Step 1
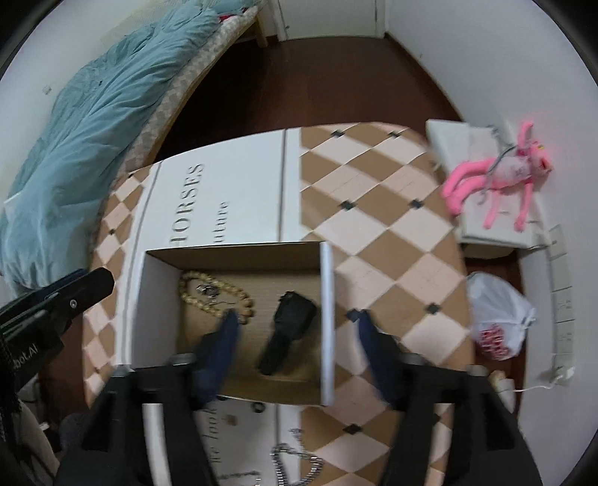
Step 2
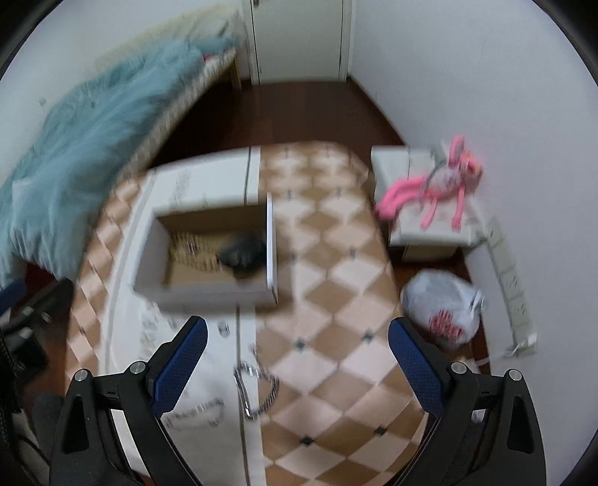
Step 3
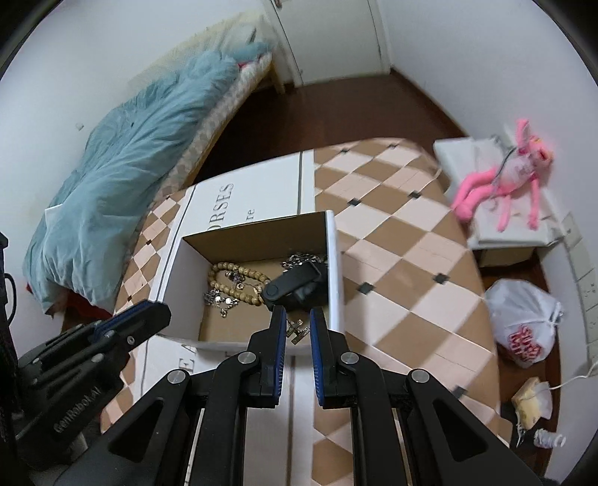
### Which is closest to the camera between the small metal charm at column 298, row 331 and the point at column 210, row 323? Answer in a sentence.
Pretty sure it's the small metal charm at column 298, row 331.

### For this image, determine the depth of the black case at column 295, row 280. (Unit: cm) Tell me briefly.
Roughly 19.9 centimetres.

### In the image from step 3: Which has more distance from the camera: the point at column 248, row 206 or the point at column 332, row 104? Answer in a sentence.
The point at column 332, row 104 is deeper.

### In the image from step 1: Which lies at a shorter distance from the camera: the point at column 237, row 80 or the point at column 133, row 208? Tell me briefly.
the point at column 133, row 208

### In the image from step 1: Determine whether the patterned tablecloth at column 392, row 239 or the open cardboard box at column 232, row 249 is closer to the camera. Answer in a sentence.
The open cardboard box is closer.

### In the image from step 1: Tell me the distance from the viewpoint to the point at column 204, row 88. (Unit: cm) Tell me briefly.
120.5 centimetres from the camera.

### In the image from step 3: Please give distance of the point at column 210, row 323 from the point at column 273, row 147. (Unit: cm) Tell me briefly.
About 121.8 centimetres.

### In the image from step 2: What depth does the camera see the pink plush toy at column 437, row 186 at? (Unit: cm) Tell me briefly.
Somewhere near 66.1 centimetres.

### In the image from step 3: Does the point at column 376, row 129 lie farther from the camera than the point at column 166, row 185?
yes

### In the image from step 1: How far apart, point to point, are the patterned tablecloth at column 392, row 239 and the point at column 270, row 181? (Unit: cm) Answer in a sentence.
That's roughly 16.3 centimetres.

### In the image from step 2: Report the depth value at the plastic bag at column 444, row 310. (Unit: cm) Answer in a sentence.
Its depth is about 54.9 centimetres.

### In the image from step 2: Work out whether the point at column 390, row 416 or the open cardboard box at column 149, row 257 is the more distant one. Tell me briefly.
Probably the open cardboard box at column 149, row 257.

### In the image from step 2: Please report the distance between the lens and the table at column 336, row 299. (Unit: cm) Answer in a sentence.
I'd say 29.1 centimetres.

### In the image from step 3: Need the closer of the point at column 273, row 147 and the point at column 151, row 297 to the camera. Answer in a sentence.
The point at column 151, row 297 is nearer the lens.

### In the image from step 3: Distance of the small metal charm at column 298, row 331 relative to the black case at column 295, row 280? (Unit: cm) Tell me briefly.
About 5.8 centimetres, straight-line.

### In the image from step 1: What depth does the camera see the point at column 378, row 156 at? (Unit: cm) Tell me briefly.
Looks like 27.0 centimetres.

